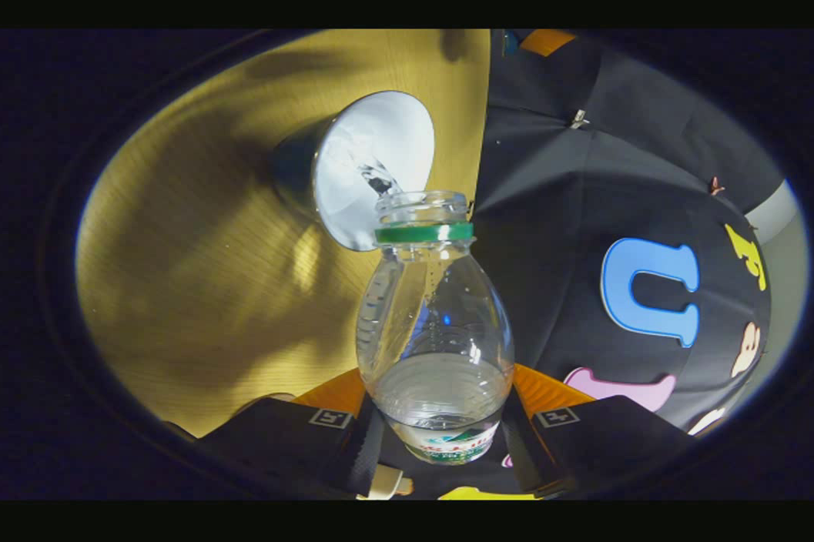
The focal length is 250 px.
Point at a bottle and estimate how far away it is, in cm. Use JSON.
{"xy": [434, 332], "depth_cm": 8.6}
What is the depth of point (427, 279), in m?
0.086
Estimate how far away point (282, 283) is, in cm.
12.3
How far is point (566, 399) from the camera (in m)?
0.091
